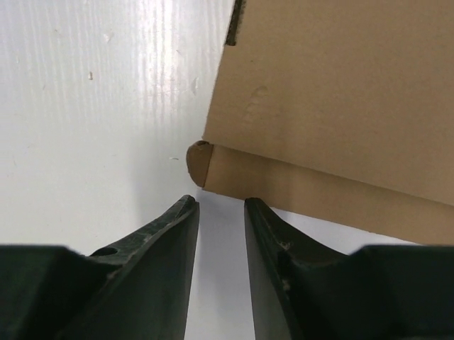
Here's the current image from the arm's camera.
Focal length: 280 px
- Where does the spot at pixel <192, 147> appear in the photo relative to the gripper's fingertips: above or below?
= above
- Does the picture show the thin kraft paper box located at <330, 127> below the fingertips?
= no
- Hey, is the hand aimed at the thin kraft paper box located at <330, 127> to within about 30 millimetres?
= no
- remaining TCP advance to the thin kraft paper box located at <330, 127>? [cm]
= 0.6
